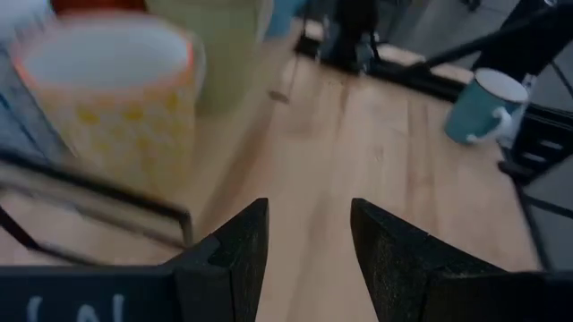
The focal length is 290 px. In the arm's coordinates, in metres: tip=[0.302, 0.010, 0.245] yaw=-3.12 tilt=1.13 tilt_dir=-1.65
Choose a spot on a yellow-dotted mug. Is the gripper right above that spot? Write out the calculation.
Yellow-dotted mug: at (112, 72)
Where the gripper would land: below the image
Gap right in the image ≈ -0.124 m
Gap up in the image ≈ 0.114 m
Image right, in the arm's axes = (cos(yaw), sin(yaw)) = (cos(-3.12), sin(-3.12)) = (-1.000, -0.022)
Image up, in the arm's axes = (-sin(yaw), cos(yaw)) = (0.022, -1.000)
Move = gap right × image right + gap up × image up = -0.124 × (-1.000, -0.022) + 0.114 × (0.022, -1.000) = (0.127, -0.111) m
Target = tip + move = (0.302, 0.010) + (0.127, -0.111) = (0.429, -0.101) m
Length of the move = √(0.127² + (-0.111)²) = 0.169 m
Lined up (within 0.02 m)? 0.169 ≥ 0.02, so no
